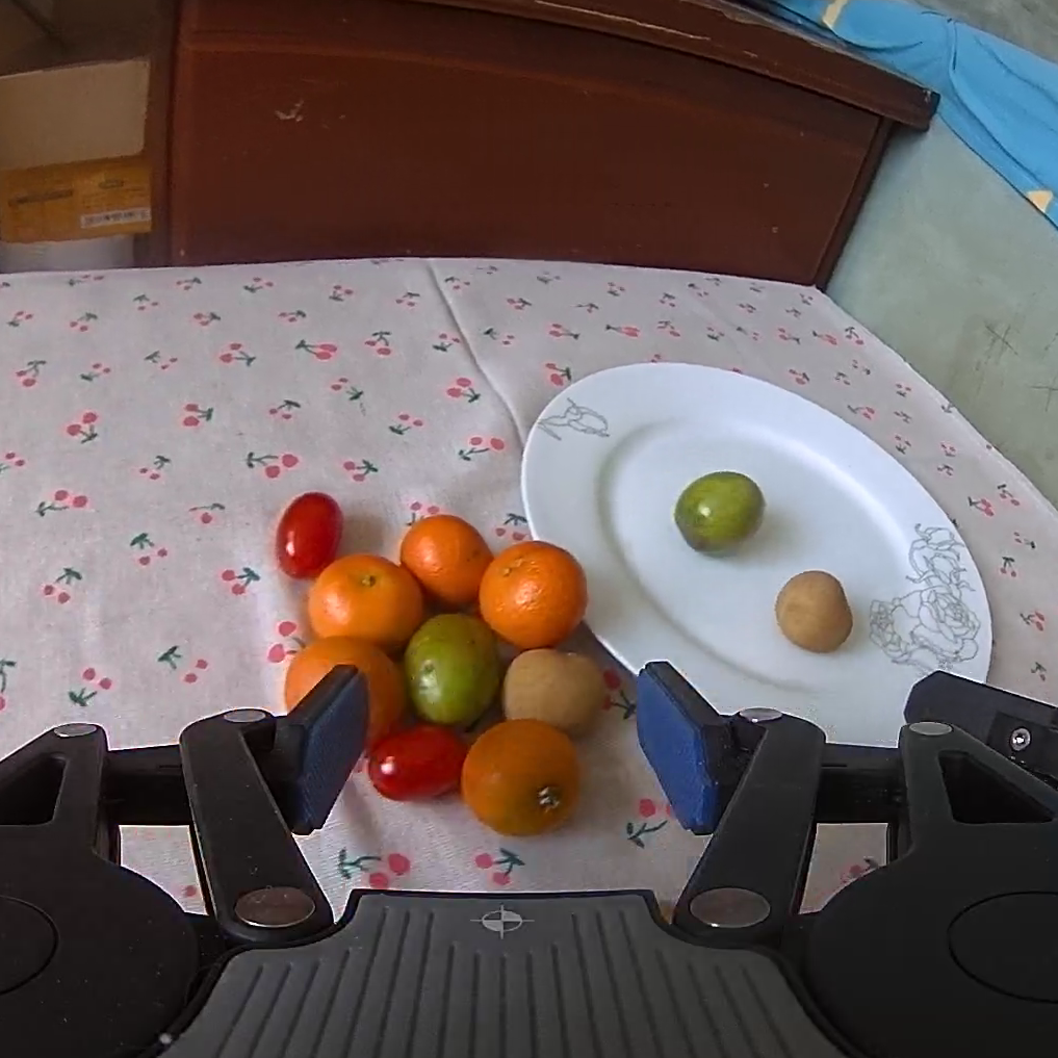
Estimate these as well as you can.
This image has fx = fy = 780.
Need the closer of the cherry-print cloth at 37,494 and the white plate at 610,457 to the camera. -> Going with the cherry-print cloth.
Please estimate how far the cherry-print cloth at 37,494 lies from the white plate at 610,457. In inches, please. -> About 8in apart.
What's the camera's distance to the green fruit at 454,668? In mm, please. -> Looks like 202mm.
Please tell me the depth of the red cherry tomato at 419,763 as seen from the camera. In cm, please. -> About 19cm from the camera.
